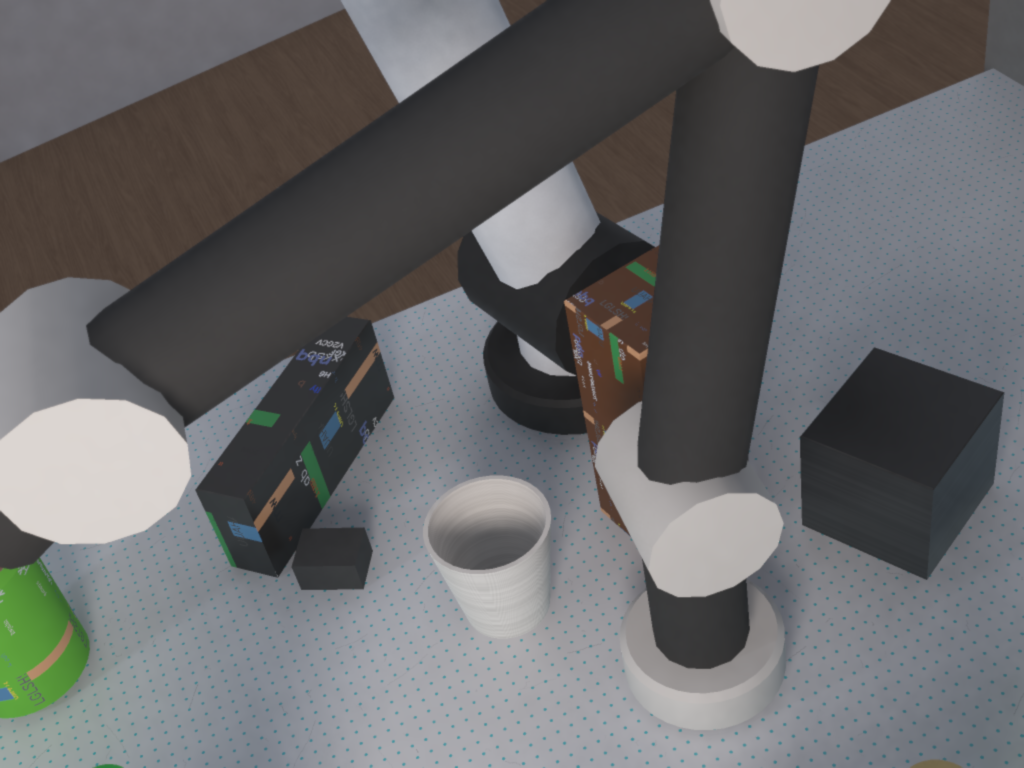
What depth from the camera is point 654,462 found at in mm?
665

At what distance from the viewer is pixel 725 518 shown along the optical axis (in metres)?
0.66

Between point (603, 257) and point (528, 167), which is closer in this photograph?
point (528, 167)

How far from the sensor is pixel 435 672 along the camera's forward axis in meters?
0.83

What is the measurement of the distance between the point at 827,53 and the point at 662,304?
0.480 ft

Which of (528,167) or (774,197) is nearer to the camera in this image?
(528,167)

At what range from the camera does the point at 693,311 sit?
597 mm

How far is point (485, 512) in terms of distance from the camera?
2.794 feet

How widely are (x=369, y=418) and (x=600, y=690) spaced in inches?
11.65

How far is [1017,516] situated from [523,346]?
0.35 meters

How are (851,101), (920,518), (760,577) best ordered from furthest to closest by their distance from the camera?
(851,101)
(760,577)
(920,518)

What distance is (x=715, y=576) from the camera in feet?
2.26

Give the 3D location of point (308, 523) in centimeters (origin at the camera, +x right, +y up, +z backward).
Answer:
(-14.3, -9.8, -93.7)

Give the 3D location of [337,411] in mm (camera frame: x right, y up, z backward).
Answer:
(-124, -20, -950)

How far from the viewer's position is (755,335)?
610mm

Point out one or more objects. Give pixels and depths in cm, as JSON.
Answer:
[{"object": "cup", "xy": [491, 540], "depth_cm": 86.4}]

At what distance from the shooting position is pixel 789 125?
541mm

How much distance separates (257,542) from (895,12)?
8.389 feet
